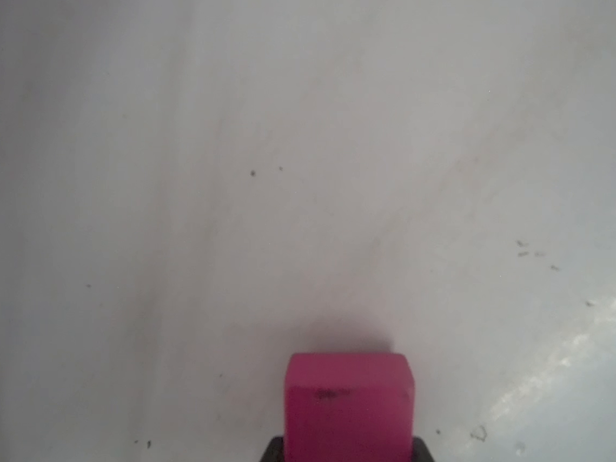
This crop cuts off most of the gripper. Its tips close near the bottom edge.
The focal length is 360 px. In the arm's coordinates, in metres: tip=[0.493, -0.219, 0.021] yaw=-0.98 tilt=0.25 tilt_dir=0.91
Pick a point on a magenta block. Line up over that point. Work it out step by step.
Magenta block: at (347, 398)
Spot straight below the gripper: (347, 459)
Gap right in the picture ≈ 0.001 m
Gap up in the picture ≈ 0.025 m
Picture right, in the arm's axes = (cos(yaw), sin(yaw)) = (cos(-0.98), sin(-0.98)) = (0.557, -0.830)
Picture up, in the arm's axes = (-sin(yaw), cos(yaw)) = (0.830, 0.557)
Move = gap right × picture right + gap up × picture up = 0.001 × (0.557, -0.830) + 0.025 × (0.830, 0.557) = (0.021, 0.013) m
Goal = tip + move = (0.493, -0.219) + (0.021, 0.013) = (0.514, -0.206) m
Distance to move = √(0.021² + 0.013²) = 0.025 m
Lined up before the move (within 0.02 m)? 0.025 ≥ 0.02, so no
